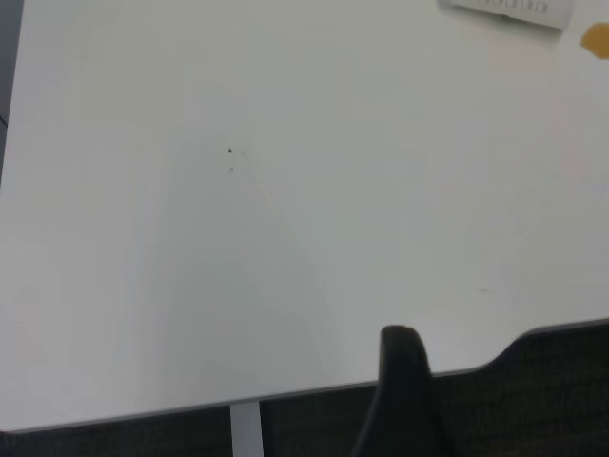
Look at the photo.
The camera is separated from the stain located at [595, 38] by 60.5 cm.
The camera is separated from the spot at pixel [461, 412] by 140.2 cm.
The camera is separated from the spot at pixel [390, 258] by 50.9 cm.
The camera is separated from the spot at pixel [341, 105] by 58.4 cm.
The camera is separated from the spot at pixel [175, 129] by 58.1 cm.
